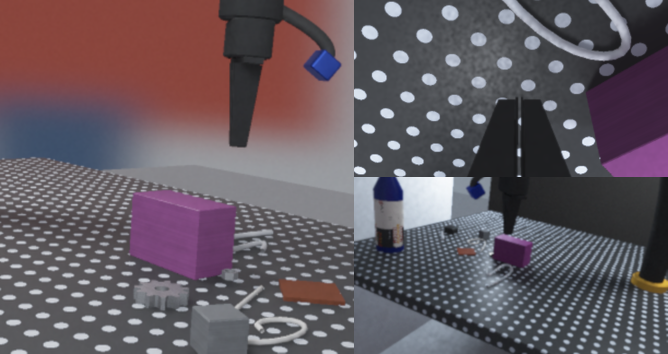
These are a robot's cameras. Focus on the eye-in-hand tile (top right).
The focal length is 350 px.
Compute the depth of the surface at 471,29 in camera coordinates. 20.9 centimeters
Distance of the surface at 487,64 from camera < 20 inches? yep
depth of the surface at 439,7 20.1 centimeters
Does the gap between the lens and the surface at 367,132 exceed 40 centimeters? nope
